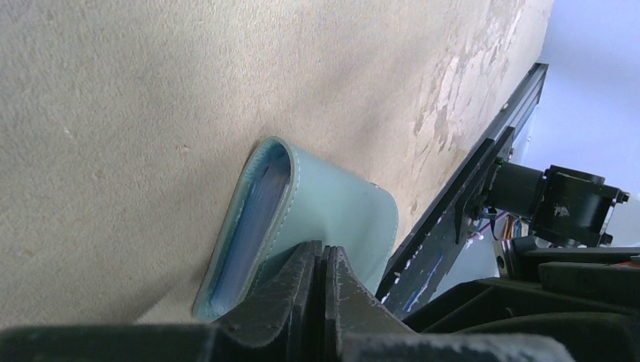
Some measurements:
Checking: how far is pixel (435, 229) from my camera right now in inches?
Answer:
14.8 inches.
Where along the depth axis is pixel (355, 314), counting from the camera in inches?
Answer:
3.1 inches.
Which lies at a shorter distance from the camera: pixel (40, 48) or pixel (517, 130)?
Answer:
Pixel (40, 48).
Depth-wise, how much farther is pixel (417, 94) than pixel (23, 268) in inches?
Answer:
6.2 inches.
how far away is pixel (355, 314) from pixel (417, 94)
Measure in inches.
Answer:
8.0 inches.
Tell me the distance from the viewpoint to pixel (4, 177). Measure in inches.
Answer:
3.4 inches.
